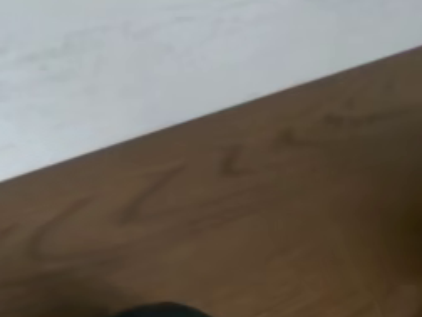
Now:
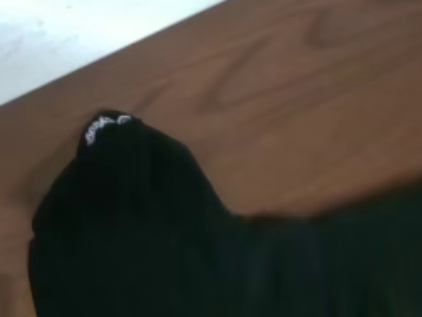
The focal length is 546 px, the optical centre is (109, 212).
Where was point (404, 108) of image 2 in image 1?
[305, 230]
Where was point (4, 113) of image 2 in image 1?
out of view
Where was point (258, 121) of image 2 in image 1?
[174, 233]
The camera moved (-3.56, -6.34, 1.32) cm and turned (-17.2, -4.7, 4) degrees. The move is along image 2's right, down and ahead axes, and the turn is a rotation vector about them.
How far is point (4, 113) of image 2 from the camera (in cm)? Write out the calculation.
Same point in image 1: out of view, so can't triangulate
Depth ≈ 55.2 cm
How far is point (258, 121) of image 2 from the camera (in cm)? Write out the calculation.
Same point in image 1: (174, 233)
Lens distortion: small
Without the rotation = (174, 233) rotated by (17.2, 4.7, -4) degrees = (219, 58)
Disparity in y = 58 − 121 = -63 px
Pixels from centre = 58 − 212 = -154 px
Depth = (focal length × move down − pixels from centre × move ahead) ÷ disparity = (546 × (-6.34) − (-154) × 1.32) ÷ (-63) = (-3461.64 − (-203.28)) ÷ (-63) = -3258.36 ÷ (-63) = 51.7 cm
